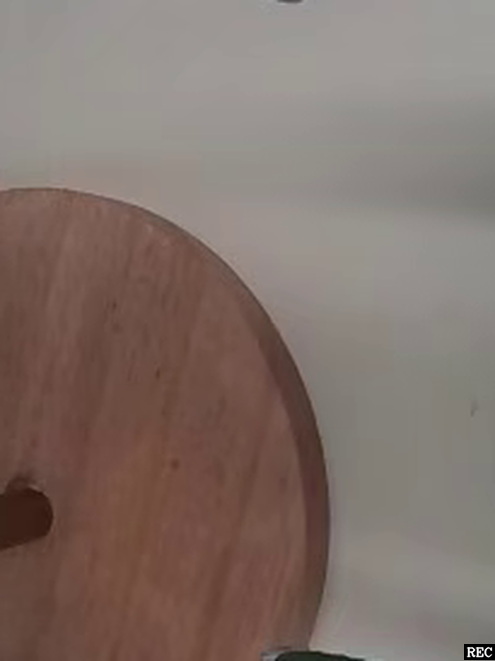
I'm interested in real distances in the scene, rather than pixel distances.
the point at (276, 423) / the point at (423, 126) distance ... 6.1 centimeters
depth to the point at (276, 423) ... 18.2 centimeters
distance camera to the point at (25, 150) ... 22.6 centimeters
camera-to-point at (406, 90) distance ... 17.9 centimeters
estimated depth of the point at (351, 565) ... 18.3 centimeters
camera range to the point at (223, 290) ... 18.8 centimeters
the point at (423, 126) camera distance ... 17.7 centimeters
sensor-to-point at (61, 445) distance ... 20.8 centimeters
